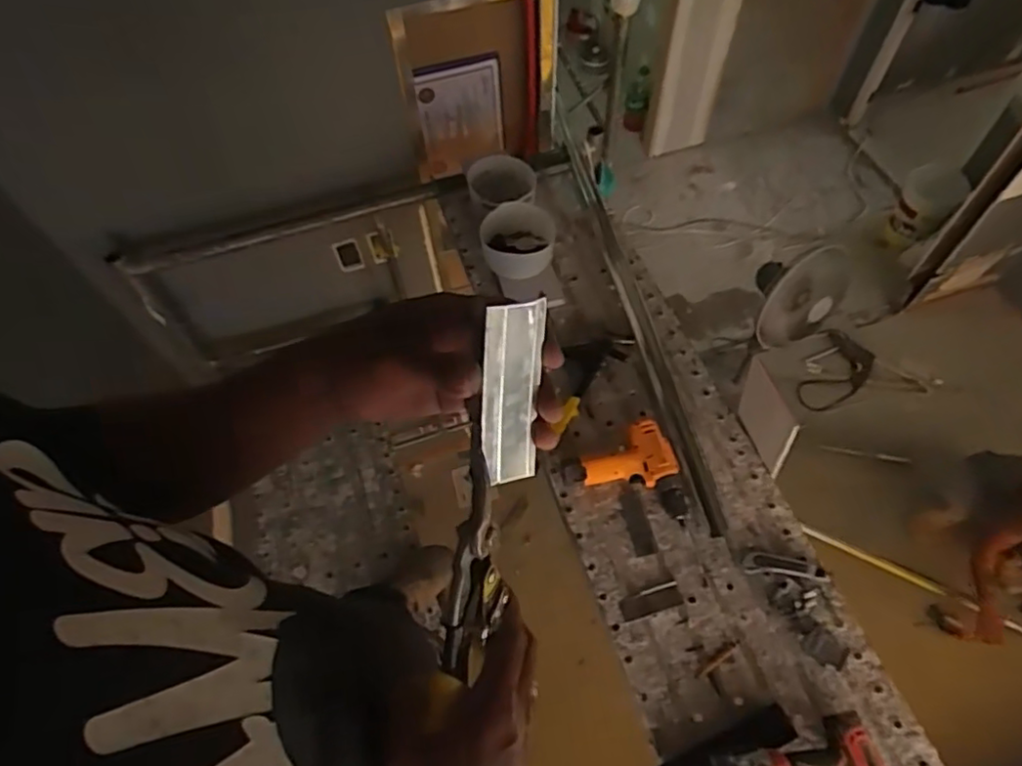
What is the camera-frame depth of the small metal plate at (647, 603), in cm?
103.1
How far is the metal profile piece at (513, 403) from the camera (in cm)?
34.2
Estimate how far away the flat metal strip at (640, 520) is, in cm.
109.9
